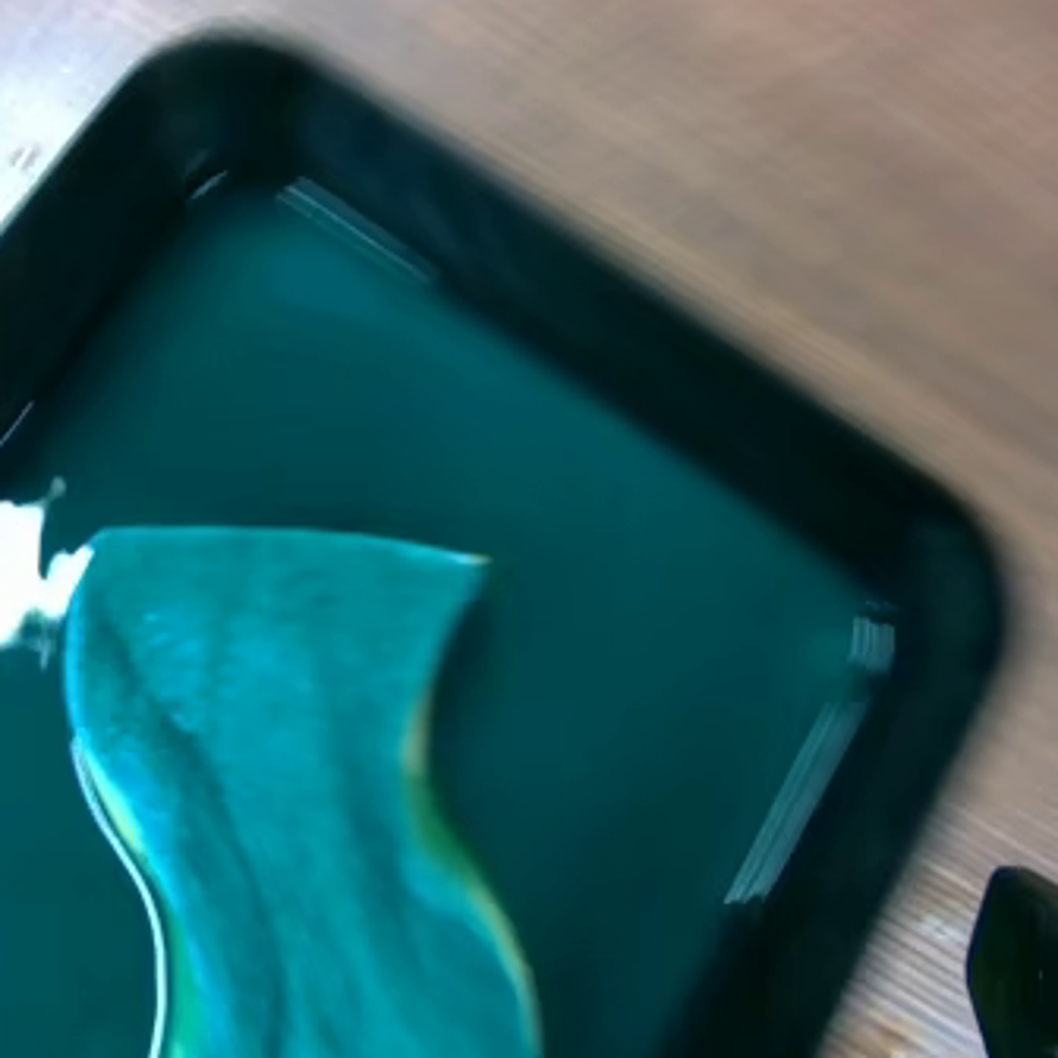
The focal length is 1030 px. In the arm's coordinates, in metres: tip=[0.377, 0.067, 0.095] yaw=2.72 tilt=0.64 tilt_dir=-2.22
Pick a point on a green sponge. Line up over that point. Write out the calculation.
Green sponge: pixel (256, 640)
Where the gripper would land: (381, 847)
Offset right in the image: about -0.021 m
Offset up in the image: about 0.033 m
Image right, in the arm's axes = (cos(yaw), sin(yaw)) = (cos(2.72), sin(2.72)) = (-0.912, 0.409)
Image up, in the arm's axes = (-sin(yaw), cos(yaw)) = (-0.409, -0.912)
Move = offset right * image right + offset up * image up = -0.021 * (-0.912, 0.409) + 0.033 * (-0.409, -0.912) = (0.006, -0.039) m
New position = tip + move = (0.377, 0.067) + (0.006, -0.039) = (0.383, 0.028) m
Distance to move = sqrt(0.006^2 + (-0.039)^2) = 0.039 m
Already lined up (within 0.02 m)? 0.039 >= 0.02, so no
